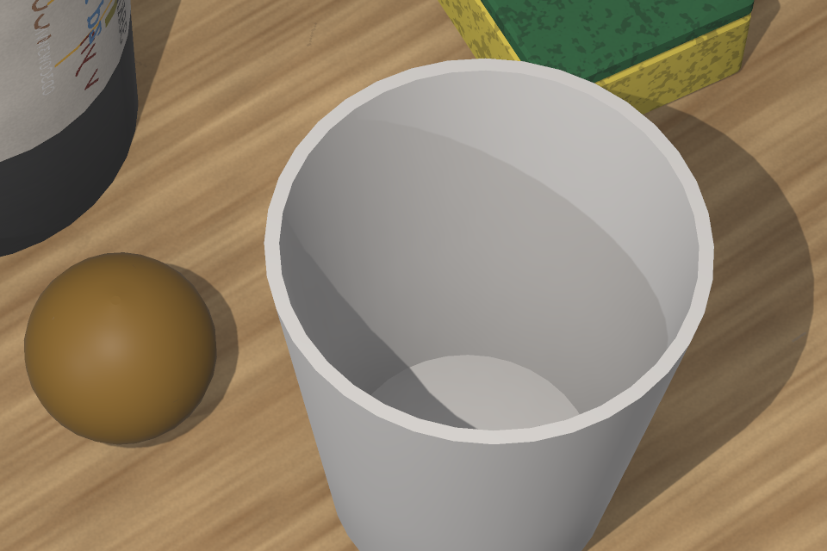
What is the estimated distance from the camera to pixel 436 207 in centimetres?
71.5

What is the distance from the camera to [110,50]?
74.4 cm

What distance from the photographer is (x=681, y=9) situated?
77.6 centimetres

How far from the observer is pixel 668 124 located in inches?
31.38

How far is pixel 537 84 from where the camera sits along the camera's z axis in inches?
26.93

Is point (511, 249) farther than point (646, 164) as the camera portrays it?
Yes

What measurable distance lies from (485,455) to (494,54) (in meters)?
0.169

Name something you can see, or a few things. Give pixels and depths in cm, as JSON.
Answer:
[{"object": "ball", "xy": [120, 348], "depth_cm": 71.6}]

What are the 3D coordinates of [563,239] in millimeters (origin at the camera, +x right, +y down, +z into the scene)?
(33, -8, 718)

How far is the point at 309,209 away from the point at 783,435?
138 millimetres

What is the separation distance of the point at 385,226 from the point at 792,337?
112 millimetres

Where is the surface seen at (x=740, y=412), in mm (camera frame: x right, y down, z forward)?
(75, 31, 758)

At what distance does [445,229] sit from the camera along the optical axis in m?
0.722

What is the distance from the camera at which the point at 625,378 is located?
0.719 m

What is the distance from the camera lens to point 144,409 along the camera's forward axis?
2.367 feet

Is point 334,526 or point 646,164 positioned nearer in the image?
point 646,164

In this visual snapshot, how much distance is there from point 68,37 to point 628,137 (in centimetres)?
12.7

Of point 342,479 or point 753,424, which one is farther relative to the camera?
point 753,424
